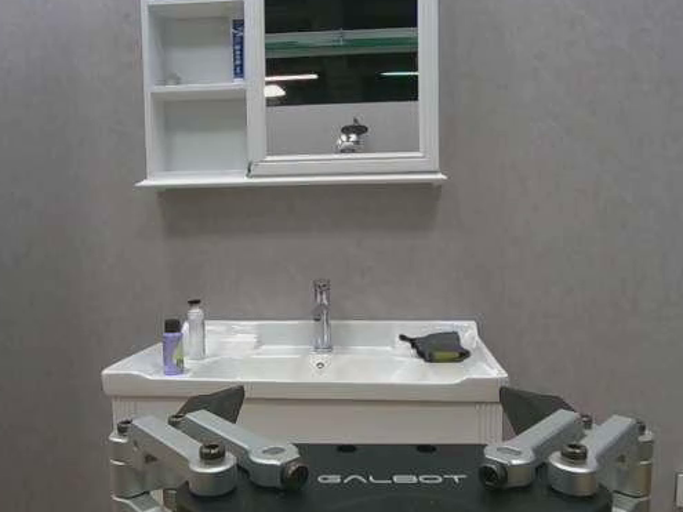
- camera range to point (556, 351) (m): 1.44
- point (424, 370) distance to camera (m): 1.25
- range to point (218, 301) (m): 1.52
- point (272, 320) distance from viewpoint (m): 1.49
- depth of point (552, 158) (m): 1.42
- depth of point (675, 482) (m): 1.42
